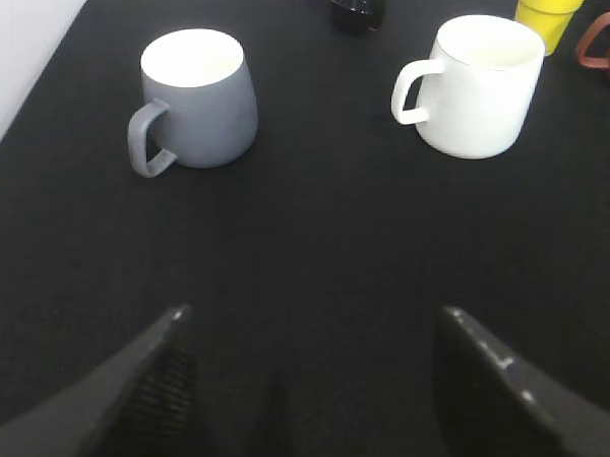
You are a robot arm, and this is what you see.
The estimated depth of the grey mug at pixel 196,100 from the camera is 0.359 m.
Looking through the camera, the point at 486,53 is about 0.409 m away.
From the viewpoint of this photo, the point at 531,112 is 0.466 m away.
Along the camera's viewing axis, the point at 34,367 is 0.303 m out.
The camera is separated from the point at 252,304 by 0.331 m.
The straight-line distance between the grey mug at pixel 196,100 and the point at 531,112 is 0.308 m.
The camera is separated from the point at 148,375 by 0.090 m.
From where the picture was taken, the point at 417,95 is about 0.477 m away.
